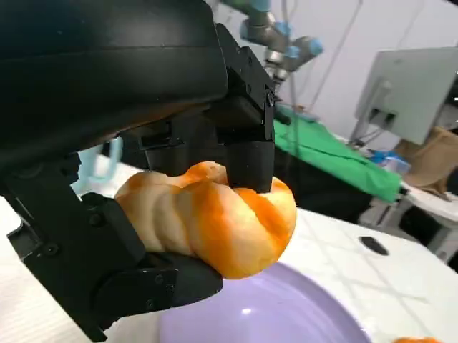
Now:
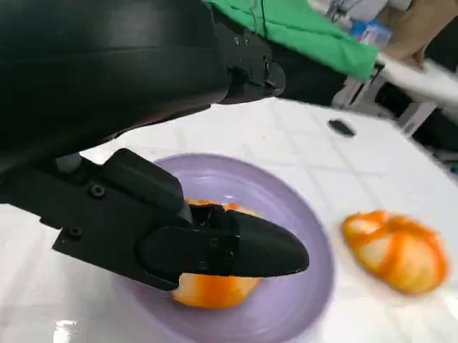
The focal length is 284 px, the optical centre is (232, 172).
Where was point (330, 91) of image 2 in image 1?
[357, 210]
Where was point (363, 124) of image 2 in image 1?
[396, 244]
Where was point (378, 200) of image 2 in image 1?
[424, 326]
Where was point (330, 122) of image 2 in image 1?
[362, 239]
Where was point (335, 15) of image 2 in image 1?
[356, 146]
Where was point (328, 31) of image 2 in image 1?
[353, 157]
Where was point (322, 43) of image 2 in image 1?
[348, 167]
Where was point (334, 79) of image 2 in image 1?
[360, 201]
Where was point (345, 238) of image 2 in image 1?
out of view
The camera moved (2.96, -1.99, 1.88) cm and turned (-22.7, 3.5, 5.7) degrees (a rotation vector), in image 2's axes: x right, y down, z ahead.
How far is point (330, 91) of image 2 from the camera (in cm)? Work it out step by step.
Same point in image 1: (357, 210)
Lens distortion: small
Without the rotation = (357, 210) rotated by (22.7, -3.5, -5.7) degrees = (338, 84)
Shift in x = 338 − 330 = 8 px, too small to triangulate
Depth ≈ 77.6 cm
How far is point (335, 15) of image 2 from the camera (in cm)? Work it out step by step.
Same point in image 1: (356, 146)
Lens distortion: small
Without the rotation = (356, 146) rotated by (22.7, -3.5, -5.7) degrees = (341, 10)
Shift in x = 341 − 335 = 6 px, too small to triangulate
Depth ≈ 120.4 cm
